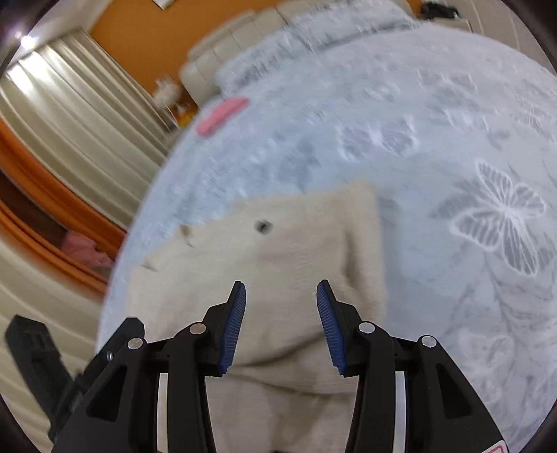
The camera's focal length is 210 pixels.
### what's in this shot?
A black two-fingered gripper is over a bed with a patterned cover, with a loosely folded piece of cloth in front of it and curtains off to the left.

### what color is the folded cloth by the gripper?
It's a beige-grey color.

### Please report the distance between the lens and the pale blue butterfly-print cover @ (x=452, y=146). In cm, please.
18.8 centimeters

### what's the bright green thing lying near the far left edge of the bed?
It's pink, not green, and looks like a small flat item.

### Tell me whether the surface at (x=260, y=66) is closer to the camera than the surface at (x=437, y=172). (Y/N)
N

